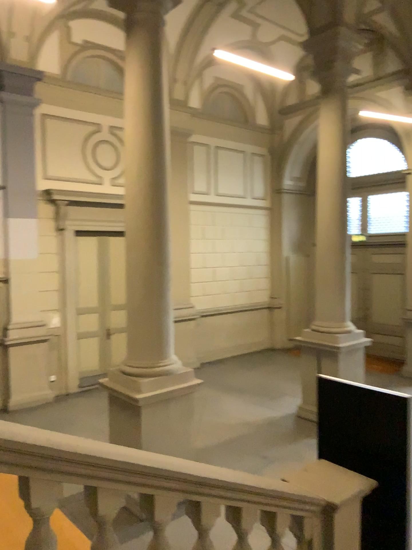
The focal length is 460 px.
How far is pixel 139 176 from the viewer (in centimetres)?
499

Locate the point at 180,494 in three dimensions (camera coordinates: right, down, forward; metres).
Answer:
(-0.12, 1.02, 2.12)

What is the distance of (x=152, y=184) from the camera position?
196 inches

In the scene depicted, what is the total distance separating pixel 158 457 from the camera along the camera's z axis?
2.05 metres

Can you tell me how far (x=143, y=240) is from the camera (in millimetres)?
4965

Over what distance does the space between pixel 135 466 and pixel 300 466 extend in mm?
1766

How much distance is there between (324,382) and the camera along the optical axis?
11.6ft

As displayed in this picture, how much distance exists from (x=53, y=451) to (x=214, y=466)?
0.98 meters

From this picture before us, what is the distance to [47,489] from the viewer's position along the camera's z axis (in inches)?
68.2

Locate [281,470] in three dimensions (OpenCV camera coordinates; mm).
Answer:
(520, 1380, 3217)

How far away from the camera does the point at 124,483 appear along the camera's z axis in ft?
6.29

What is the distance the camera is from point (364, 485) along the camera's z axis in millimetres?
2992

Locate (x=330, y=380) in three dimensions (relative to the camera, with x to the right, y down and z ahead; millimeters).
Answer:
(939, 811, 3488)

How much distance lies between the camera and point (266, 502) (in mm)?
2455
